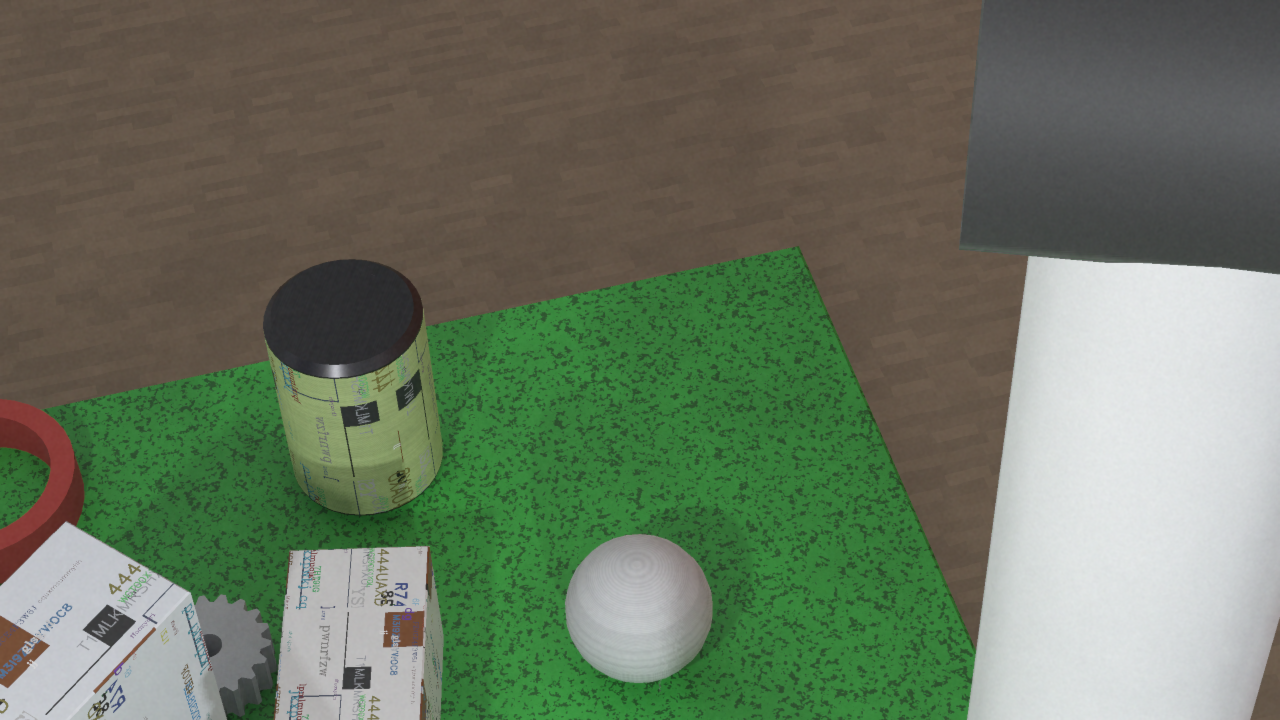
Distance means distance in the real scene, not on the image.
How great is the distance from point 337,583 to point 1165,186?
68.4cm

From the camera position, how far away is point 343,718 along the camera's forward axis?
1.011 metres

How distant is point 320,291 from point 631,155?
3.793 feet

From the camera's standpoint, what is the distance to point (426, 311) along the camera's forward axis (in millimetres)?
2134

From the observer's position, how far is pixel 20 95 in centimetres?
233.7

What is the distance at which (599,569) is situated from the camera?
1070mm

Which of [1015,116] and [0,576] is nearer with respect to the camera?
[1015,116]

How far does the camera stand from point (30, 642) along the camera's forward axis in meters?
0.916

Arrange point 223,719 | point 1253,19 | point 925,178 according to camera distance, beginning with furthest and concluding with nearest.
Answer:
point 925,178, point 223,719, point 1253,19

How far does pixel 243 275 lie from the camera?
2169mm

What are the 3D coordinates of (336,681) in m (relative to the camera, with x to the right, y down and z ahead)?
(-0.129, 0.136, 1.024)

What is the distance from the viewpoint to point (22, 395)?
2.082 metres

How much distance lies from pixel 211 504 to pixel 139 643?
0.881 ft

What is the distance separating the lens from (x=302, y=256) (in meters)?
2.183

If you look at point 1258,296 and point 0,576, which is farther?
point 0,576

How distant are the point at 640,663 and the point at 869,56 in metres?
1.361

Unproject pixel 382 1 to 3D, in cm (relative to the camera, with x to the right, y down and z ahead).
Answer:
(-25.7, -35.8, 241.4)

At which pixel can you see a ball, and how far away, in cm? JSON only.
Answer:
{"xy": [638, 608], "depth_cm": 105.8}
